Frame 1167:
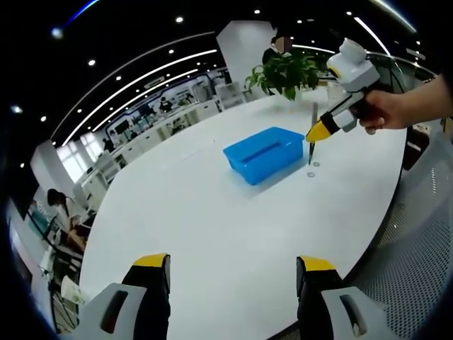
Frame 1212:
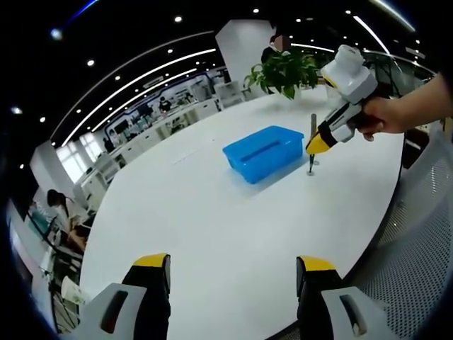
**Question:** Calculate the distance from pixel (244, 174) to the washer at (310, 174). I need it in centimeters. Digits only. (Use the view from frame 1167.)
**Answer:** 14.0

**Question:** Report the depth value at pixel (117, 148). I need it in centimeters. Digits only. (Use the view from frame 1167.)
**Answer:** 396.6

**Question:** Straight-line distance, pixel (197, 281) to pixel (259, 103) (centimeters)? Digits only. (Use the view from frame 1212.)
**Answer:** 105.9

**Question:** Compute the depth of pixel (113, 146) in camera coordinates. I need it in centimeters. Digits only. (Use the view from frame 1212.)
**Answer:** 388.2

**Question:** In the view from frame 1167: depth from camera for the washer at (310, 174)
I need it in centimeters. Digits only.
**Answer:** 28.2

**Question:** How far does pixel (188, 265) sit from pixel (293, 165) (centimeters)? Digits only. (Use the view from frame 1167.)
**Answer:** 29.2

